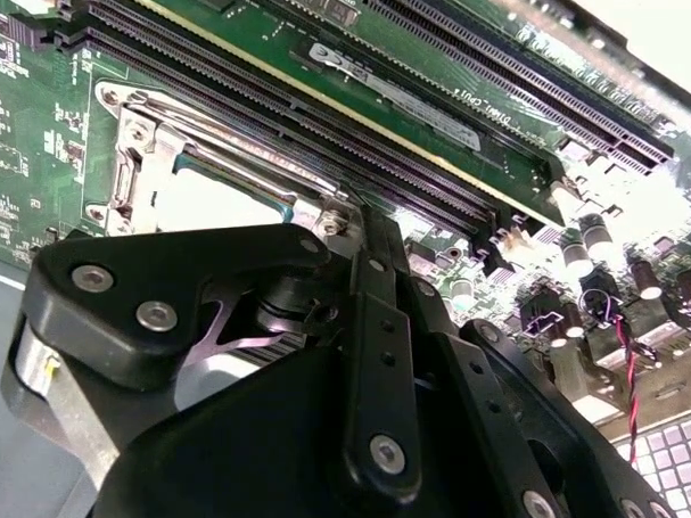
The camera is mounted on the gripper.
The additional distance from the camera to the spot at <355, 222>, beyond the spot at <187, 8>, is 5.3 centimeters.
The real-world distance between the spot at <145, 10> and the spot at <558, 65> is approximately 10.9 centimeters.
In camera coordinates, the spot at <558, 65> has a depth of 11.5 centimeters.
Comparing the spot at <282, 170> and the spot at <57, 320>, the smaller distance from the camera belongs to the spot at <57, 320>.
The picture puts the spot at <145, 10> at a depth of 11.9 centimeters.
